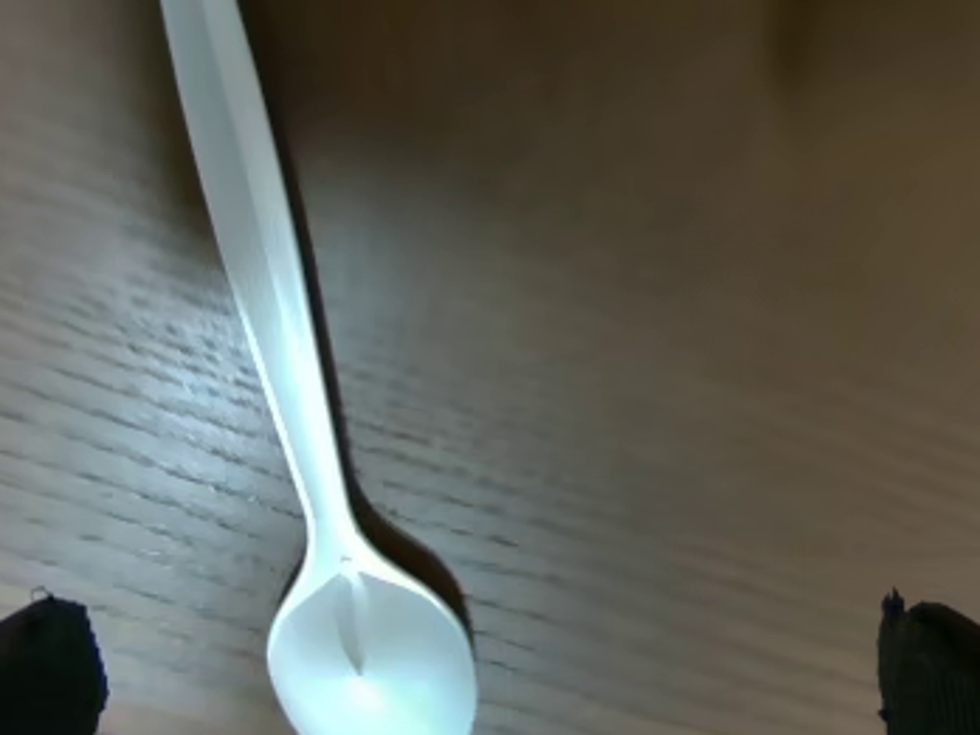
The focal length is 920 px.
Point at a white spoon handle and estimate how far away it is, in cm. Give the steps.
Pixel: (212, 60)
Endpoints: (215, 228), (292, 209)
Apparent size = sqrt((292 - 215)^2 + (228 - 209)^2) = 79 px
Actual size: about 1.2 cm
Depth = focal length * actual size / apparent size = 920 * 1.2 / 79 = 14.0 cm
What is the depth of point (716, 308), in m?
0.151
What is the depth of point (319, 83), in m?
0.131
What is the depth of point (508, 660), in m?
0.175
